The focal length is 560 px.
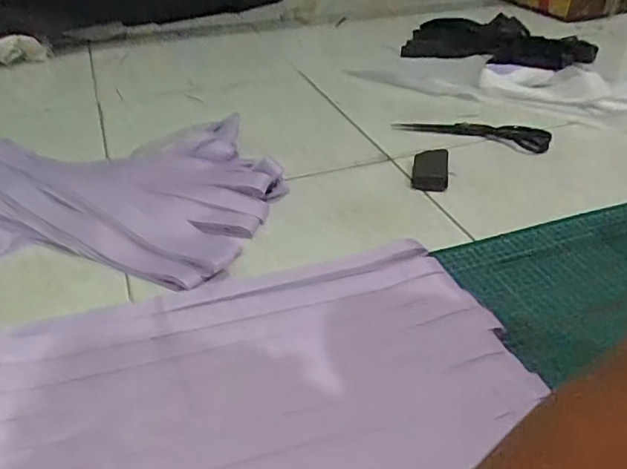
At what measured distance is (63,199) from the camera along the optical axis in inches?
26.57

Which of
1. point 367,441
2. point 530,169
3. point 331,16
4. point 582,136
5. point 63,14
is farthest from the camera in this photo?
point 331,16

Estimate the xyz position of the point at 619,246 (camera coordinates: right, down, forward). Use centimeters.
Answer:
(35.6, 1.4, 65.3)

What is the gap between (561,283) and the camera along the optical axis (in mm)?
612

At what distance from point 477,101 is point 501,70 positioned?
0.15 metres

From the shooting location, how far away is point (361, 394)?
46.4cm

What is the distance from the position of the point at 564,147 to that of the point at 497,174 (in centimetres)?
16.6

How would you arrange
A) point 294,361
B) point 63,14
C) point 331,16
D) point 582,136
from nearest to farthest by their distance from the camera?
1. point 294,361
2. point 582,136
3. point 63,14
4. point 331,16

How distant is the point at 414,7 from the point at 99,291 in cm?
151.8

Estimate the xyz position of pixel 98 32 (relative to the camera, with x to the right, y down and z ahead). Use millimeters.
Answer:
(-466, -439, 1216)

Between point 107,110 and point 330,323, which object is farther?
point 107,110

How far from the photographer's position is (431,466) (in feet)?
1.35

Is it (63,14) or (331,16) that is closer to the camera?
(63,14)

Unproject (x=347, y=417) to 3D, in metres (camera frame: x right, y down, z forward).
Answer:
(0.027, 0.146, 0.447)

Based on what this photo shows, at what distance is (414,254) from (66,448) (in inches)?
15.12

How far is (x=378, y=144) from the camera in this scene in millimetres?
903

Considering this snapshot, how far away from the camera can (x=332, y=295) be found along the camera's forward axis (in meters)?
0.57

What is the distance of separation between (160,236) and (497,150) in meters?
0.52

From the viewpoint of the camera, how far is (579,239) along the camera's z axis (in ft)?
2.17

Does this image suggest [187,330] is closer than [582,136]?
Yes

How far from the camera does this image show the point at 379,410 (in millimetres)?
451

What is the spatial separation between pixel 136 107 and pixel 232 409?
666 mm

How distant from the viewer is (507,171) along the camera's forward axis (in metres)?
0.80
